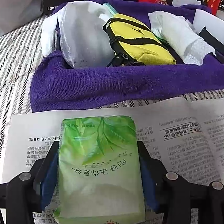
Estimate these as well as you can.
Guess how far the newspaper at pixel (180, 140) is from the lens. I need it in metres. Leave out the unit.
0.132
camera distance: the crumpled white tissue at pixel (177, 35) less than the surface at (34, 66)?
Yes
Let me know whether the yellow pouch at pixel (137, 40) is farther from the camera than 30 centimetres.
No
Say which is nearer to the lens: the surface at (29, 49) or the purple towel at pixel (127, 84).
purple towel at pixel (127, 84)
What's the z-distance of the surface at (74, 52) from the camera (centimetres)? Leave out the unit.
13.2
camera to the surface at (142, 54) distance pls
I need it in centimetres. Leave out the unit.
13.5
